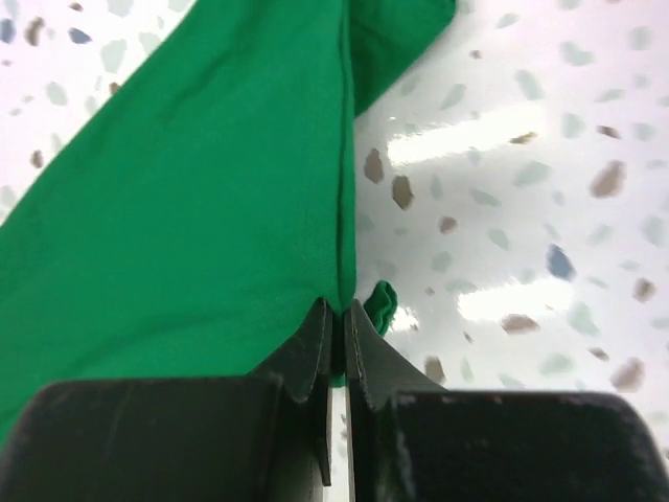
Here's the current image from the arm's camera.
How far to the left or right of where the gripper is pointing is the green cloth near <180, 237>?
(1) 10 centimetres to the right
(2) 10 centimetres to the left

(2)

What is the projected distance from the fingertips to the green cloth near <180, 237> along the approach direction?
(1) 2 centimetres
(2) 4 centimetres
(3) 10 centimetres
(4) 6 centimetres

(3)

